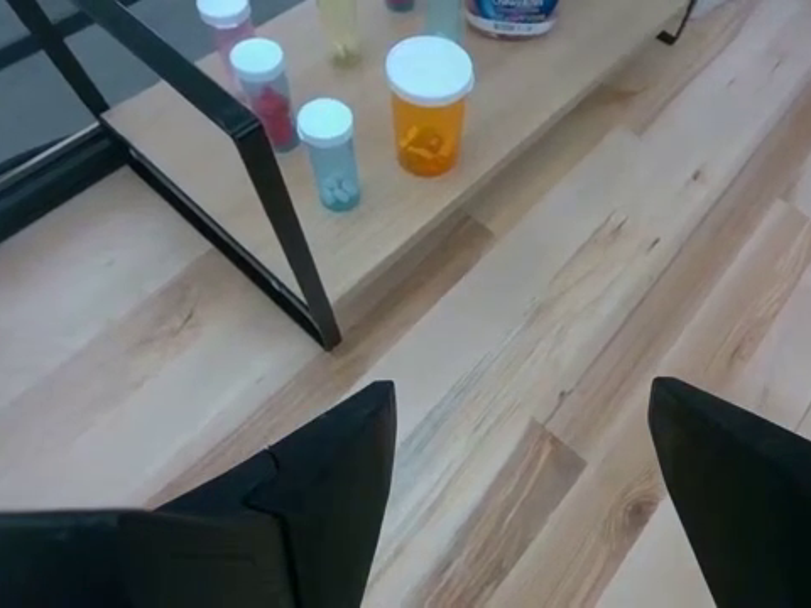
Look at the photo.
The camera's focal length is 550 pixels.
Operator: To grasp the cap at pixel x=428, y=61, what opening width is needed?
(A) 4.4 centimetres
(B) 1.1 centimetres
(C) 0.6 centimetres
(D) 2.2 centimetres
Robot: A
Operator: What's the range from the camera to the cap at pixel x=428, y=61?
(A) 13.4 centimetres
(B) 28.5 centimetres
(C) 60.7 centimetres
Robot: B
